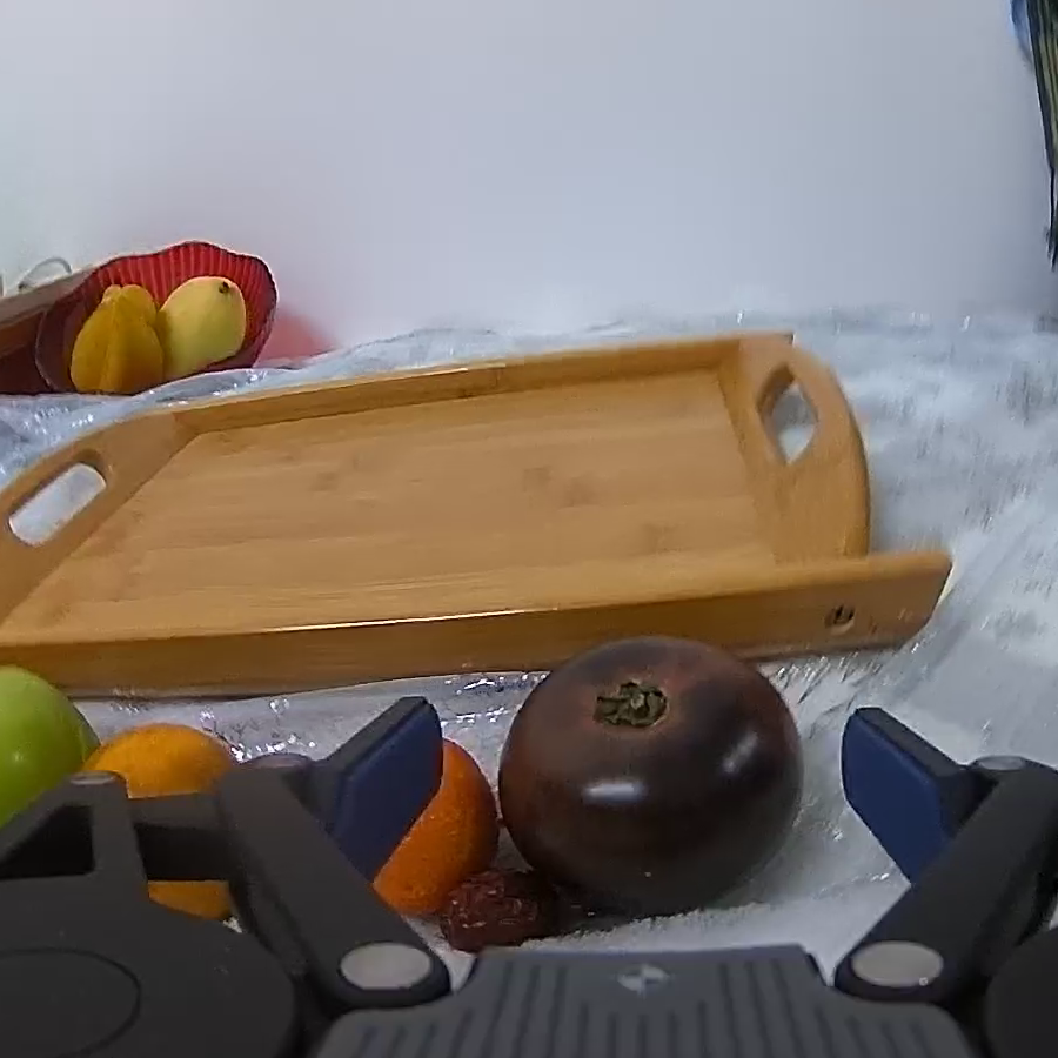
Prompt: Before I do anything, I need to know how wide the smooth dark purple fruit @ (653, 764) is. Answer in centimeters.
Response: 5.9 centimeters

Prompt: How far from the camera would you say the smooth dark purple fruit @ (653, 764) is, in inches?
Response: About 6.2 inches.

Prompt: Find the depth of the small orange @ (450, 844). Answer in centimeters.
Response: The depth is 16.6 centimeters.

